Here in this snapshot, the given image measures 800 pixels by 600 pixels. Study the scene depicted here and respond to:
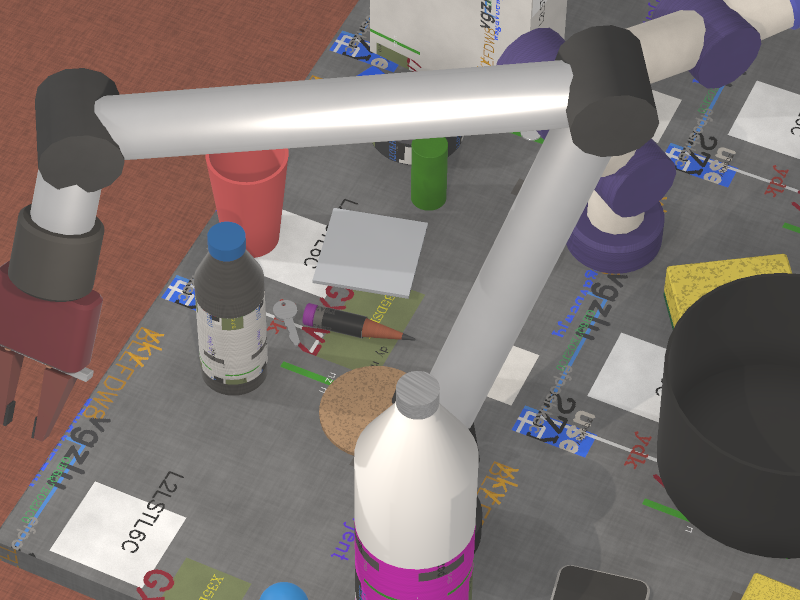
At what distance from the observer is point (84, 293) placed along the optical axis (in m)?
1.977

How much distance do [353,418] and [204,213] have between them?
1.249 metres

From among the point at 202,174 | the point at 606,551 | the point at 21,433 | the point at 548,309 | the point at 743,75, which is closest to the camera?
the point at 606,551

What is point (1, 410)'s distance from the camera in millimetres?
2042

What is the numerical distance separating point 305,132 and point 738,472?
1.564 feet

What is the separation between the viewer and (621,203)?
2315 mm

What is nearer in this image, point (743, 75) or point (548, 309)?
point (548, 309)

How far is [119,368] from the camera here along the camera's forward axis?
232.0 centimetres

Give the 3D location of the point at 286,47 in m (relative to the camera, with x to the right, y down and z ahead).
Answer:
(-0.149, -0.332, 3.683)

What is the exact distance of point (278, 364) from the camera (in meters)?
2.324

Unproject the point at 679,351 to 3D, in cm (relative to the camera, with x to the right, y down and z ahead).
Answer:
(22.3, 4.1, 223.8)

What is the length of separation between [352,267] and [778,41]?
475 mm

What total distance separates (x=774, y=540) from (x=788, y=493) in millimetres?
66

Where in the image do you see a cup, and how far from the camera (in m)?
(250, 193), 2.319 m

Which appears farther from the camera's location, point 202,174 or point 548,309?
point 202,174

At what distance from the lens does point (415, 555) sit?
6.552 feet

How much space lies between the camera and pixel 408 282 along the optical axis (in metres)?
2.376

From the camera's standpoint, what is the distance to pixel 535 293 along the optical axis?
196.6 cm

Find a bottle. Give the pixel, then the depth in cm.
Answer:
(415,499), 194.8 cm
